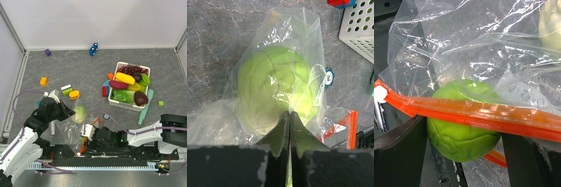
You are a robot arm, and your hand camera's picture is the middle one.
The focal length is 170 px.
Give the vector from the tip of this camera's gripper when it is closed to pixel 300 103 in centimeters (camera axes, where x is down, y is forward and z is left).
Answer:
(-1.0, 0.6, -1.0)

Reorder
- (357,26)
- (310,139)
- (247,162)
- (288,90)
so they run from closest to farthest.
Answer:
(247,162) < (310,139) < (288,90) < (357,26)

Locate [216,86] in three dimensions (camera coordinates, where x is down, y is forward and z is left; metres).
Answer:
(-0.008, 0.199, 0.073)

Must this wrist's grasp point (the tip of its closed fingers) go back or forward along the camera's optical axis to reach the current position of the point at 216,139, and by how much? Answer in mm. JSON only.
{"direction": "forward", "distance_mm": 56}

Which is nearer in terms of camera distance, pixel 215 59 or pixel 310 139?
pixel 310 139

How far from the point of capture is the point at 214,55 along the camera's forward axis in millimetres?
192

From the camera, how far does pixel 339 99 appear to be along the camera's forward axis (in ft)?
1.192

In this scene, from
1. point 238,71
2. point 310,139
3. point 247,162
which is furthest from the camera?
point 238,71

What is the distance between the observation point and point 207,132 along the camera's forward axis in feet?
0.655

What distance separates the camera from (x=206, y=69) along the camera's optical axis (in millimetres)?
189

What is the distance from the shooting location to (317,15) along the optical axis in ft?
0.906

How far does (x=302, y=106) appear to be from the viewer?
0.158 meters

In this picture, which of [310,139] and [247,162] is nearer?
[247,162]

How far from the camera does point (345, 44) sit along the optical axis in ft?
1.117

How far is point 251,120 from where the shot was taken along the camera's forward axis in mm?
162

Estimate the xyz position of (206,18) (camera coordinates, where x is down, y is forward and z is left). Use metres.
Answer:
(-0.078, 0.180, 0.076)

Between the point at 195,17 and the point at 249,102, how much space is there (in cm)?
10.2

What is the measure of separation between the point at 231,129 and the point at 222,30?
0.384ft

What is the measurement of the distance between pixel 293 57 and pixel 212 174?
14.6 cm

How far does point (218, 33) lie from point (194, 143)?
0.125 meters

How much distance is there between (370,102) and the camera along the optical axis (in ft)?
1.543

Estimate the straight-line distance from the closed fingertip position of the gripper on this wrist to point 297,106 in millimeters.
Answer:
11

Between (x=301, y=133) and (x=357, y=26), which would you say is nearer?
(x=301, y=133)

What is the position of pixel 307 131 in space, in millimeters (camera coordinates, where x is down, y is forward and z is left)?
(22, 98, -16)

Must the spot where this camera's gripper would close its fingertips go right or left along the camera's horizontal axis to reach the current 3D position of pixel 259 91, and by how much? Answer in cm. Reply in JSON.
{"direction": "left", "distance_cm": 2.8}

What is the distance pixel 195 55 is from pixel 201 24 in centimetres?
3.2

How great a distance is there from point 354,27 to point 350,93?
157 mm
